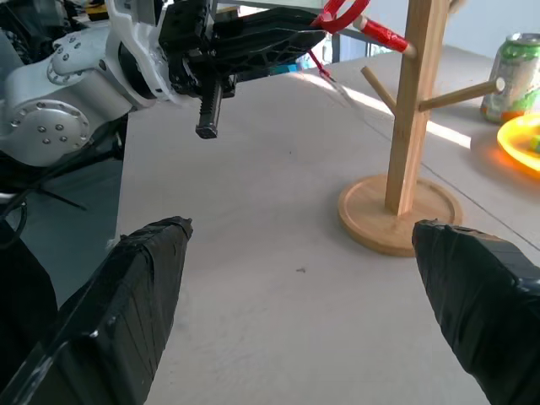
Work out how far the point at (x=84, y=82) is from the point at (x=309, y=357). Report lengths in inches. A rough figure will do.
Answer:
10
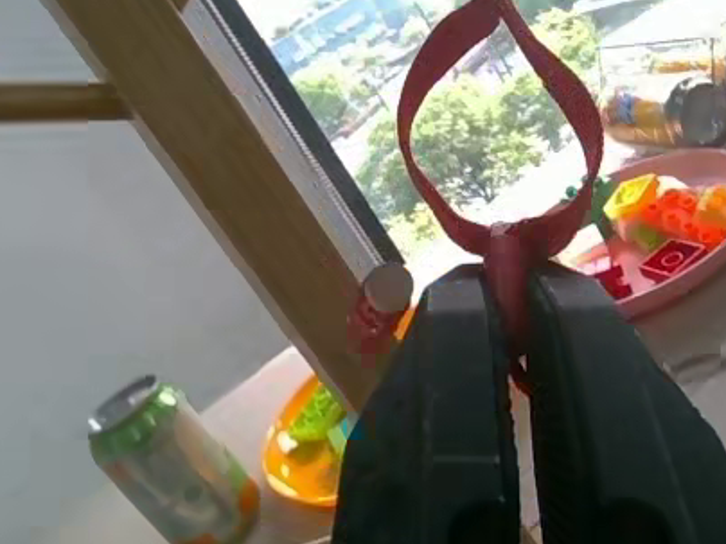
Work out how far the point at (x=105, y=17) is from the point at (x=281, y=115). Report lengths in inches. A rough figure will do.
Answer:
26
